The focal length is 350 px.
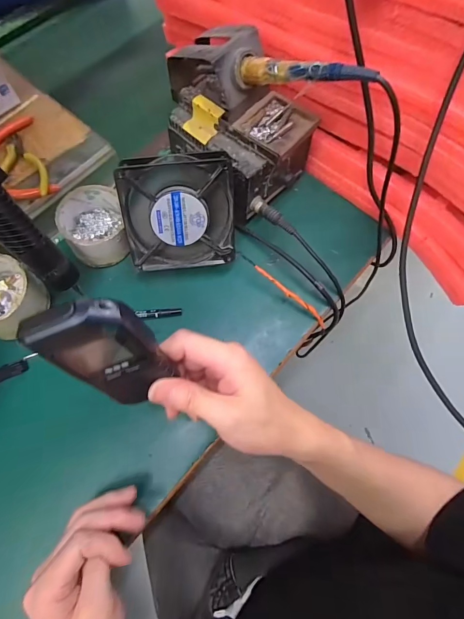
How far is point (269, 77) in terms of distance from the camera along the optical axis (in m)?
0.321

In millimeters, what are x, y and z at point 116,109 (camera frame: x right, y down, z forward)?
(-204, -353, 583)

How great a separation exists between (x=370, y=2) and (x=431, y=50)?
0.070m

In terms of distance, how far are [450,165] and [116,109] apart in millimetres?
521

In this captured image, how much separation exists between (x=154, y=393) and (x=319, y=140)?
1.240 ft

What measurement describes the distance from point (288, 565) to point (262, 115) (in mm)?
538

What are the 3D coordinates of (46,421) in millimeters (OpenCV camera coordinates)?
(-273, 162, 500)

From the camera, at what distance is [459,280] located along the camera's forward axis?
44.3cm

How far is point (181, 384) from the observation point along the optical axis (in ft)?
0.851

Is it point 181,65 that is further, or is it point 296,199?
point 296,199

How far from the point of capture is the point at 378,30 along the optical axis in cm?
32.2

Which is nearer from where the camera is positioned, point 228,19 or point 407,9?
point 407,9

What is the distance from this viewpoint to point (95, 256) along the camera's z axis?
0.401 m

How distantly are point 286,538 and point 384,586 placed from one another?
0.397 feet

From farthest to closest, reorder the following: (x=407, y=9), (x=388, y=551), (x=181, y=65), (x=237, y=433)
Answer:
1. (x=388, y=551)
2. (x=181, y=65)
3. (x=407, y=9)
4. (x=237, y=433)

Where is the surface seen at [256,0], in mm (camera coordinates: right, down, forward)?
(27, -345, 374)

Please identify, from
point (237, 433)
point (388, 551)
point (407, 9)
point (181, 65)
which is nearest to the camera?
point (237, 433)

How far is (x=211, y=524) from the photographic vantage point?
47.4 centimetres

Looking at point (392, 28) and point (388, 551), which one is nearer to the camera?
point (392, 28)

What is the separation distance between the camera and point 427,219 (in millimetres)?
421

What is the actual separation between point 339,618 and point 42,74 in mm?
902

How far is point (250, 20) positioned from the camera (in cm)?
39.6

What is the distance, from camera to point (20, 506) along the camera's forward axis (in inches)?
18.06
